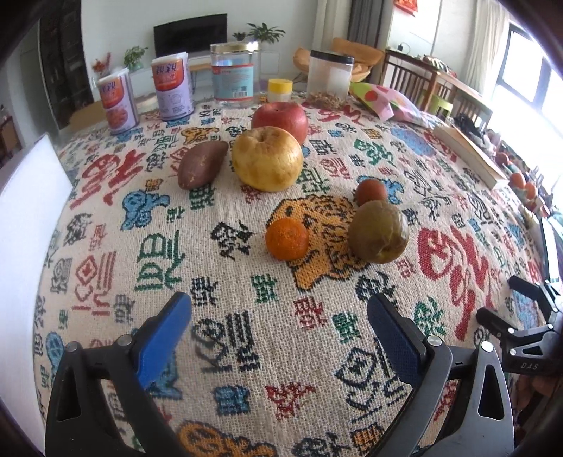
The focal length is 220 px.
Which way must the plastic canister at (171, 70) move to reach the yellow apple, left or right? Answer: Right.
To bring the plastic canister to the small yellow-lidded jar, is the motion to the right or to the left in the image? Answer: Right.
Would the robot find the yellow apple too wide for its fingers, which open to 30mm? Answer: Yes.
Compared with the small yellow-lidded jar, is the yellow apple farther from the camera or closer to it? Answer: Closer.
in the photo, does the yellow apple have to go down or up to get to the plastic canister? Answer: Up.
